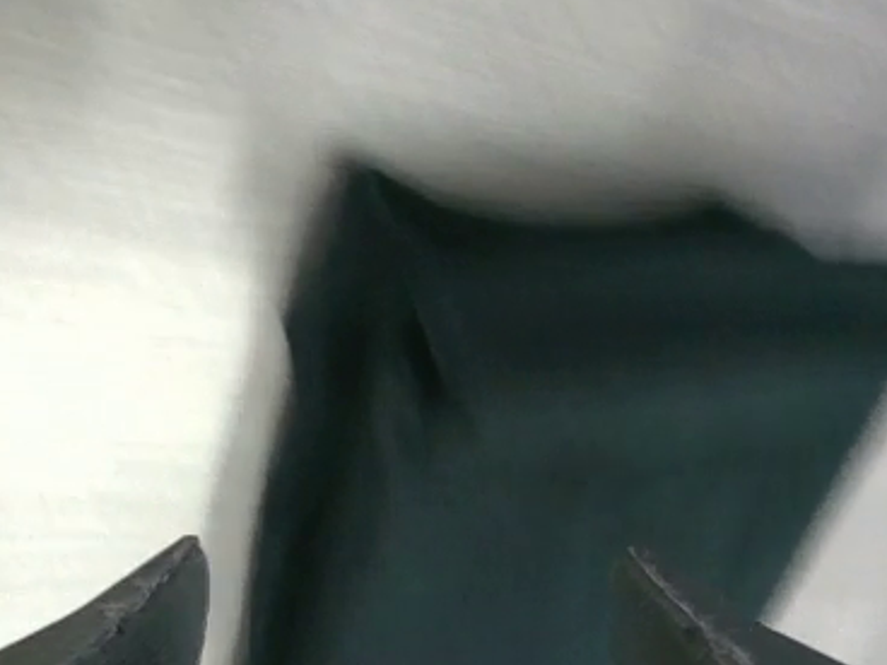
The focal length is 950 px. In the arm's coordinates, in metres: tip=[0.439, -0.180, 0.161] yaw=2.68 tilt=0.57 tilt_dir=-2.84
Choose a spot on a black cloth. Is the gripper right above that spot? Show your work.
Black cloth: at (586, 336)
Where the gripper would land: (199, 286)
Error right in the image ≈ 0.106 m
Error up in the image ≈ -0.020 m
Image right, in the arm's axes = (cos(yaw), sin(yaw)) = (cos(2.68), sin(2.68)) = (-0.895, 0.445)
Image up, in the arm's axes = (-sin(yaw), cos(yaw)) = (-0.445, -0.895)
Move = error right × image right + error up × image up = 0.106 × (-0.895, 0.445) + (-0.020) × (-0.445, -0.895) = (-0.086, 0.065) m
Goal = tip + move = (0.439, -0.180) + (-0.086, 0.065) = (0.353, -0.115) m
Distance to move = √((-0.086)² + 0.065²) = 0.108 m
Lined up (within 0.02 m)? 0.108 ≥ 0.02, so no
